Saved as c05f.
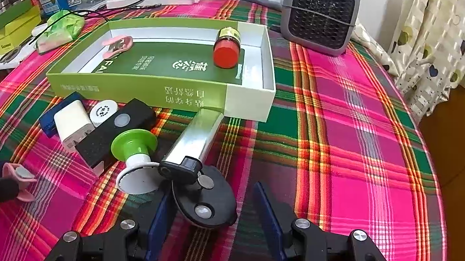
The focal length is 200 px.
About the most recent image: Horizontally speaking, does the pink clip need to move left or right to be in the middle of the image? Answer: right
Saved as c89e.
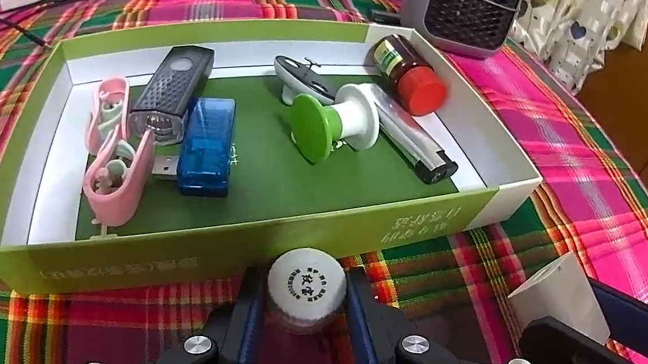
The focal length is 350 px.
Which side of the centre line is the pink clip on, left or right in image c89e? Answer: left
